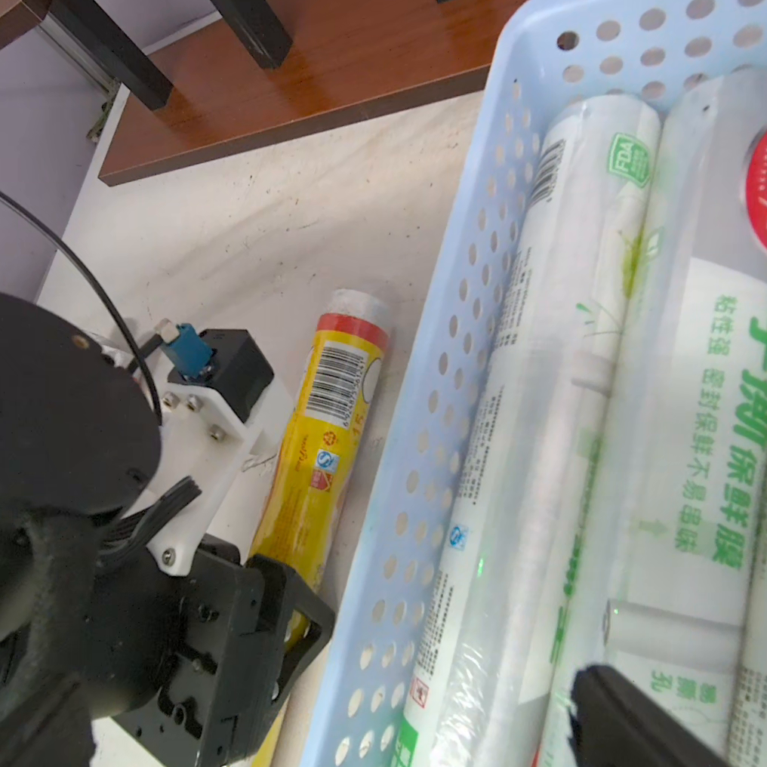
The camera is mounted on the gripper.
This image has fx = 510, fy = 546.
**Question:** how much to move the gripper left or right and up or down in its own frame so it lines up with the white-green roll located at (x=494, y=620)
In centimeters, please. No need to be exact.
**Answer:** right: 6 / down: 6

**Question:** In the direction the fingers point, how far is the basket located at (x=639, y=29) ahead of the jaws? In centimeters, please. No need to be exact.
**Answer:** 18

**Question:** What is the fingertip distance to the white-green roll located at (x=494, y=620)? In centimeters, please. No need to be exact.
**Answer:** 11

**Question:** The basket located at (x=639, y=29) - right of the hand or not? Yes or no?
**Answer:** Yes

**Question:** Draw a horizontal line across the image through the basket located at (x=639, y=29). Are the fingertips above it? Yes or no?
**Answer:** No

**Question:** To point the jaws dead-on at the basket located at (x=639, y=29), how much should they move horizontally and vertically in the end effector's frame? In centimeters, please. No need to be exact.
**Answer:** right: 12 / up: 12

